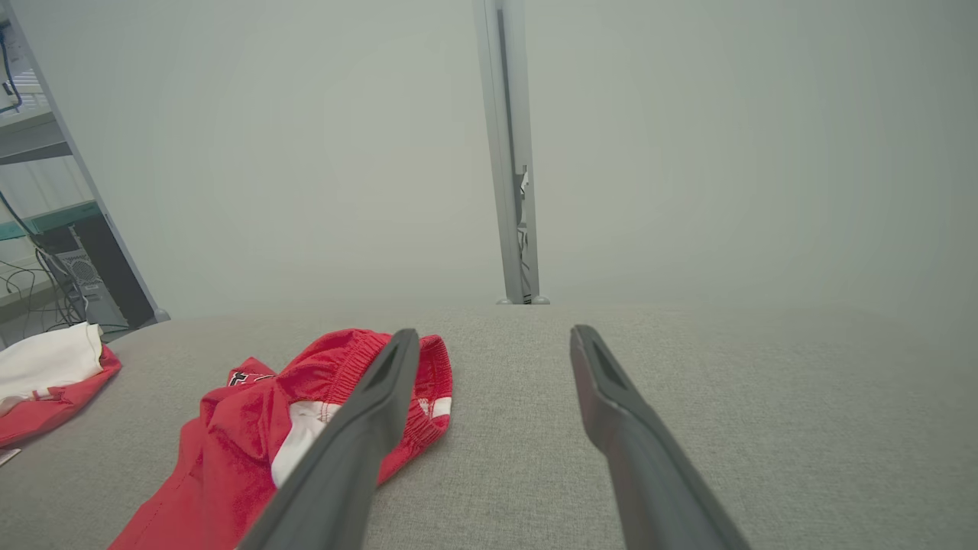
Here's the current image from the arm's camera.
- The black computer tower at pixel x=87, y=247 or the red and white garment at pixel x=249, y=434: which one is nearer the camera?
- the red and white garment
